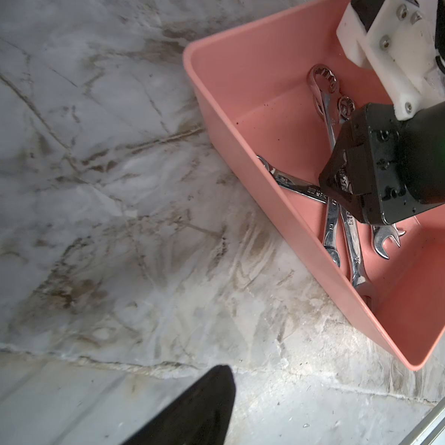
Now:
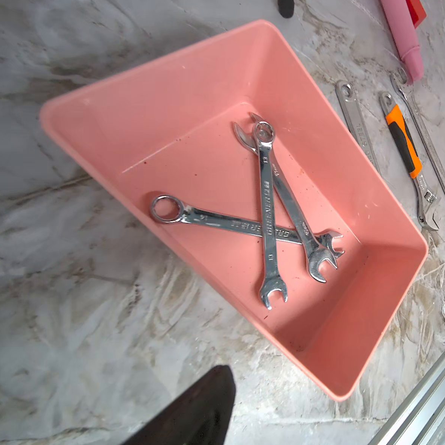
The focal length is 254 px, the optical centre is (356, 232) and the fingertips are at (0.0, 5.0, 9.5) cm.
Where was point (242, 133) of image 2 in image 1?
[322, 104]
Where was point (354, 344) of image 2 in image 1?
[416, 321]
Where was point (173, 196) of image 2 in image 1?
[261, 156]
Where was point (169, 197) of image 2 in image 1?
[258, 157]
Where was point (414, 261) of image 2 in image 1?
out of view
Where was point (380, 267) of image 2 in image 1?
[440, 250]
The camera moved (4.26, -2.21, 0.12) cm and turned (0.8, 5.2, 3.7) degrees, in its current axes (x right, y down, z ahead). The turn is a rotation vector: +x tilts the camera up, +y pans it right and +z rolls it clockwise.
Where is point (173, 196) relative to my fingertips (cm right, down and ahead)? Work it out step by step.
In image 1: (261, 156)
Lens distortion: small
Without the rotation = (261, 156) rotated by (-0.8, -5.2, -3.7) degrees = (229, 164)
Disparity in x = 229 - 173 = 56 px
Pixels from centre = 229 - 356 = -127 px
Depth = (focal length * move right - pixels from centre * move ahead) / disparity = (254 * 4.26 - (-127) * 0.12) / 56 = (1082.04 - (-15.24)) / 56 = 1097.28 / 56 = 19.6 cm
Right of the camera ~ -14.1 cm
Down from the camera ~ -2.6 cm
Offset = (right, down, depth) - fingertips = (-14.1, -2.6, 19.6) - (0.0, 5.0, 9.5) = (-14.1, -7.6, 10.1) cm
If I closed now, would that point be between the fingertips? no
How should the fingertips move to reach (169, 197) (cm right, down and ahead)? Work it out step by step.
In image 1: (258, 157)
Lens distortion: small
Without the rotation = (258, 157) rotated by (-0.8, -5.2, -3.7) degrees = (226, 165)
Disparity in x = 226 - 169 = 57 px
Pixels from centre = 226 - 356 = -130 px
Depth = (focal length * move right - pixels from centre * move ahead) / disparity = (254 * 4.26 - (-130) * 0.12) / 57 = (1082.04 - (-15.6)) / 57 = 1097.64 / 57 = 19.3 cm
Right of the camera ~ -14.3 cm
Down from the camera ~ -2.5 cm
Offset = (right, down, depth) - fingertips = (-14.3, -2.5, 19.3) - (0.0, 5.0, 9.5) = (-14.3, -7.5, 9.8) cm
If I closed now, would that point be between the fingertips? no
